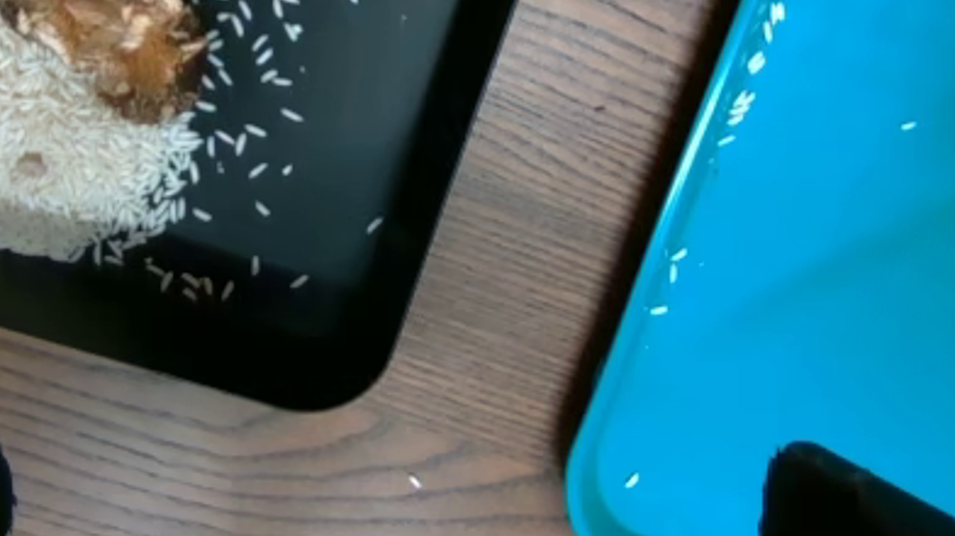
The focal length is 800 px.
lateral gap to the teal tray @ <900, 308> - right: 0.184 m
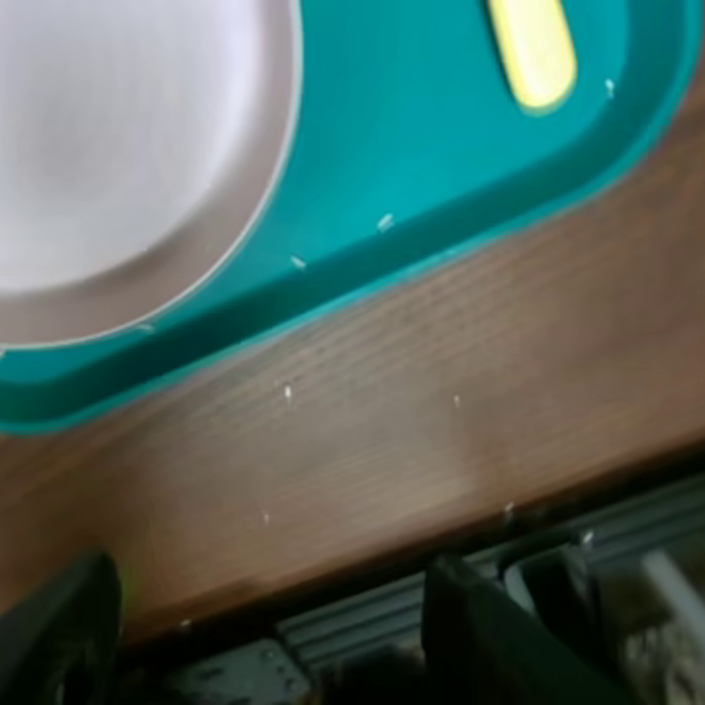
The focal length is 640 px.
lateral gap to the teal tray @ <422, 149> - right: 0.053 m
